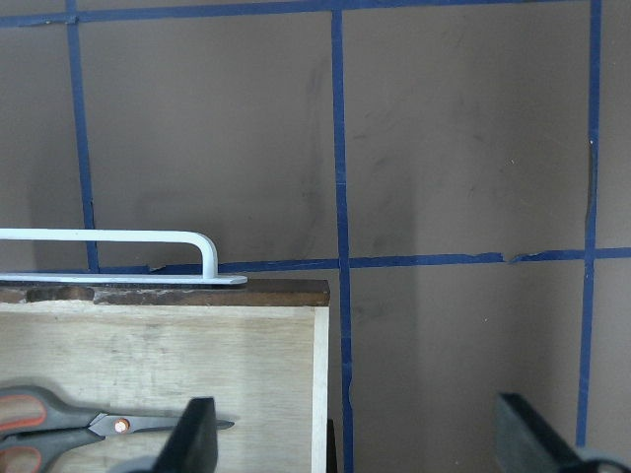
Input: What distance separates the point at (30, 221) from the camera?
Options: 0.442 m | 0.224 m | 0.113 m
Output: 0.442 m
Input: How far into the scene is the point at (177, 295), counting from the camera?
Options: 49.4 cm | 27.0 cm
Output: 27.0 cm
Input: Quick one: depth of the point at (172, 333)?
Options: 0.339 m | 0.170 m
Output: 0.339 m
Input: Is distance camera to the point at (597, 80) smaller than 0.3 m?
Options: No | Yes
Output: No
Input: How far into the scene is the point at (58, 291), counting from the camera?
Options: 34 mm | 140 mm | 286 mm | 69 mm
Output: 286 mm
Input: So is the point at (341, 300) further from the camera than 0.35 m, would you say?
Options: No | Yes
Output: Yes
